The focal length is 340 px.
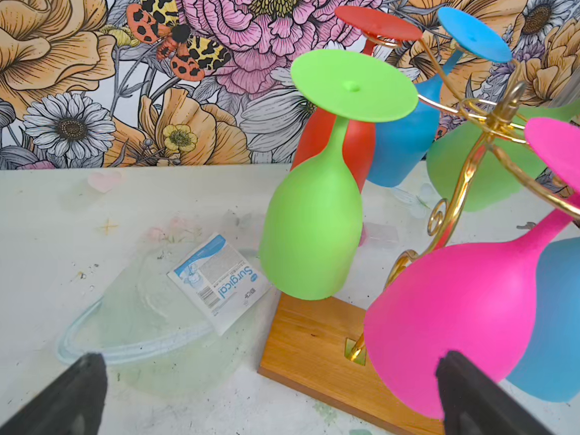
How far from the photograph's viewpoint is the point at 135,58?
0.480 m

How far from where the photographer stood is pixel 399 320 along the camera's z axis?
0.235 metres

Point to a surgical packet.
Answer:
(217, 280)

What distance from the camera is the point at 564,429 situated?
465mm

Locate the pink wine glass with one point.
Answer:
(456,318)

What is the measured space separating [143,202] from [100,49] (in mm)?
222

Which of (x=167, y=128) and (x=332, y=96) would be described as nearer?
(x=332, y=96)

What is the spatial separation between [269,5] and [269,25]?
0.026m

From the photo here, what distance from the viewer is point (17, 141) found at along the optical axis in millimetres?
519

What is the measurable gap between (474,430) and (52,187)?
1.996 ft

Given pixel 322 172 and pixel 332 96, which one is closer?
pixel 332 96

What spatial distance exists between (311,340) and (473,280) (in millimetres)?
268

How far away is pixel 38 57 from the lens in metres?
0.442

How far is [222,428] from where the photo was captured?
379 mm

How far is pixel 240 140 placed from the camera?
2.077 ft

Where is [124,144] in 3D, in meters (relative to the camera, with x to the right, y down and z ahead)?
(-0.291, -0.121, 0.575)

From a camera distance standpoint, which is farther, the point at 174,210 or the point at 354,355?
the point at 174,210

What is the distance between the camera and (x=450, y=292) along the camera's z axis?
21.2cm

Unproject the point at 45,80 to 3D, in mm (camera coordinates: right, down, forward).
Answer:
(-358, -188, 466)
